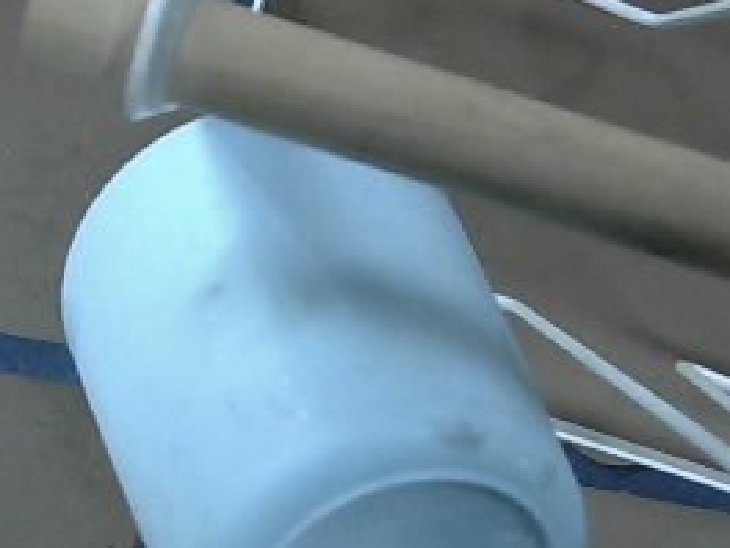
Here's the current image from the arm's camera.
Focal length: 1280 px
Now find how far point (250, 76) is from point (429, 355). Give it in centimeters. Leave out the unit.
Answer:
5.0
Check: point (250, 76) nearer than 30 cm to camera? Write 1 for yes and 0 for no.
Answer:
1
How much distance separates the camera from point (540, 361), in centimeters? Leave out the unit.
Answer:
33.1
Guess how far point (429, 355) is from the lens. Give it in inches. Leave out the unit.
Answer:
6.8
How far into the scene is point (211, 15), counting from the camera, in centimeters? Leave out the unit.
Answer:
14.3
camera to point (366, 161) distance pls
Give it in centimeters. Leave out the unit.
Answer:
15.1
